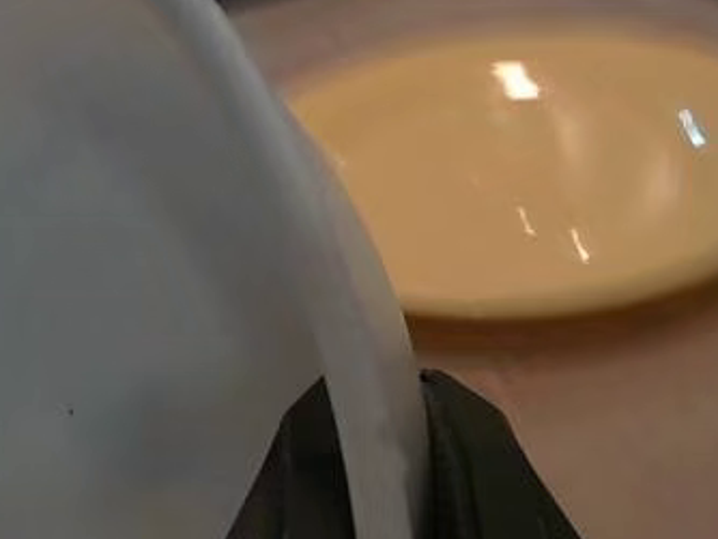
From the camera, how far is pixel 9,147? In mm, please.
about 125 mm

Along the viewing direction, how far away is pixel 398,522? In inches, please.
about 2.7 in

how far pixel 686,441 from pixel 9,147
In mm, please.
about 169 mm

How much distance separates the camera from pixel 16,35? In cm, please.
about 11.2 cm

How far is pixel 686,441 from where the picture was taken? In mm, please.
about 217 mm

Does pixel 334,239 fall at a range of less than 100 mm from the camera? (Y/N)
Y

